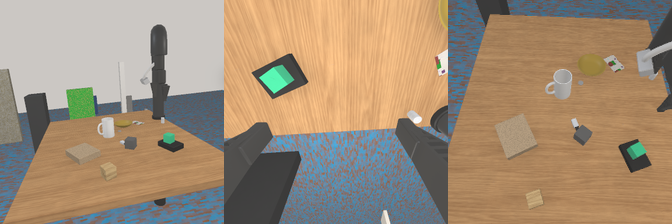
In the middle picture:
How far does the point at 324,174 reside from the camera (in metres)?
1.601

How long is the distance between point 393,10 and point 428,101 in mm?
236

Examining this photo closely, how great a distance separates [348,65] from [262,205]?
1.211 meters

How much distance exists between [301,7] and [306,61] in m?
0.092

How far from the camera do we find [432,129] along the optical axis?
1169 mm

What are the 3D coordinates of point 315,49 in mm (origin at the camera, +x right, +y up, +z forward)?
(-42, 134, 254)

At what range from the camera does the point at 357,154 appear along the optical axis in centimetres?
139.6

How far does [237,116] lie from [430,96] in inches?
20.92

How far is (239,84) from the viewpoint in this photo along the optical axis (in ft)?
0.989

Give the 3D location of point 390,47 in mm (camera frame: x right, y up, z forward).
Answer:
(122, 141, 242)

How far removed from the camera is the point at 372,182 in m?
1.668

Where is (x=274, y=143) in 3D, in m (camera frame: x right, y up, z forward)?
(-0.666, -0.352, 1.348)

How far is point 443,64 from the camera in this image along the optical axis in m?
0.250

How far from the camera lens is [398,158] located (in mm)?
1412

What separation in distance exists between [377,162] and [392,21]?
1.552 m

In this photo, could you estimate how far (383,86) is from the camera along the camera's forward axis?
283 mm

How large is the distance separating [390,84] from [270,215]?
3.819 feet

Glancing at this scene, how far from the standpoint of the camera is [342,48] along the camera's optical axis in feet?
0.818
